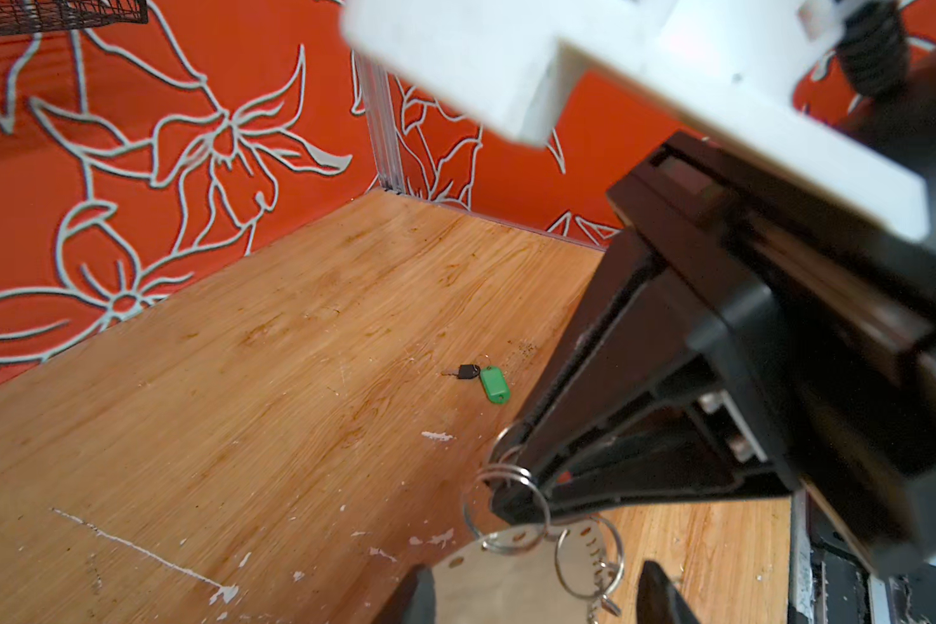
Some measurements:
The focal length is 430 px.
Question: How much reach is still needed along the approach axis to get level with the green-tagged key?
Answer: 32 centimeters

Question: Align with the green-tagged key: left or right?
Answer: left

